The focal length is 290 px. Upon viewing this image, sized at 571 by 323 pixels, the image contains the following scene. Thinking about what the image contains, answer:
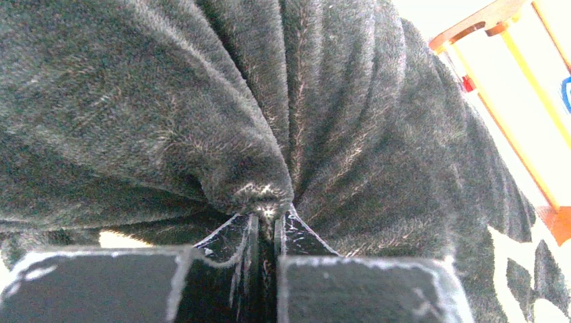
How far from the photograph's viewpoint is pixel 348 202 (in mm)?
149

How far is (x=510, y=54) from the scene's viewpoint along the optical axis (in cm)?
39.4

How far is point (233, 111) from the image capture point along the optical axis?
0.351 ft

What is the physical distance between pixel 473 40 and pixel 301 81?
1.660 feet

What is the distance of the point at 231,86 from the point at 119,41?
3.9 cm

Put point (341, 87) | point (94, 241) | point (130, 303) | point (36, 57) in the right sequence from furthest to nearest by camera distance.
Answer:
point (341, 87), point (94, 241), point (36, 57), point (130, 303)

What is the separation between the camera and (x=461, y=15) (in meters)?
0.56

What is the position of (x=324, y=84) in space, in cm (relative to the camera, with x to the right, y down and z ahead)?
(1.9, -3.7, 13.8)

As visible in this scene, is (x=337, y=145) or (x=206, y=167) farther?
(x=337, y=145)

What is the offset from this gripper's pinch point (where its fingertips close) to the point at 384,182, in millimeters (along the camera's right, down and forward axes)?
(59, -7, 5)

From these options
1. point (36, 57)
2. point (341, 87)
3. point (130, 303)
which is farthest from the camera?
point (341, 87)

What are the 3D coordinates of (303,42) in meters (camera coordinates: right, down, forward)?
(0.008, -0.054, 0.128)

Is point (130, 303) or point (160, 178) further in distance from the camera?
point (160, 178)

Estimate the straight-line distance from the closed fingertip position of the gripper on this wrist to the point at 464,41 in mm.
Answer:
524

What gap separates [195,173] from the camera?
0.359 feet

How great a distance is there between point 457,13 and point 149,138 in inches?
25.70

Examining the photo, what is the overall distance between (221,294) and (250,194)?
6.3cm

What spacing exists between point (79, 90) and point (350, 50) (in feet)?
0.38

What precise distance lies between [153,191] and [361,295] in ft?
0.33

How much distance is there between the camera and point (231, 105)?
107 millimetres

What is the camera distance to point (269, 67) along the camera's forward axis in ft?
0.40

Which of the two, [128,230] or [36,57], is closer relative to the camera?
[36,57]

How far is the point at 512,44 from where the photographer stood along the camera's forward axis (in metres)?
0.38

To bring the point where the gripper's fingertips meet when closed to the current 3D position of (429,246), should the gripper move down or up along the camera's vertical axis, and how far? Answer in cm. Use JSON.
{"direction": "down", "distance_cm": 2.8}

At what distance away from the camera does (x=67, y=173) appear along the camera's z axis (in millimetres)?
99

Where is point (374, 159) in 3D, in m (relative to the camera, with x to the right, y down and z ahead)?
(0.047, -0.002, 0.153)

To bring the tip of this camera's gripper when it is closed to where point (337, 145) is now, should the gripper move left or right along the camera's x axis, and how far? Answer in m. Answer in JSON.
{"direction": "right", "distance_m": 0.033}
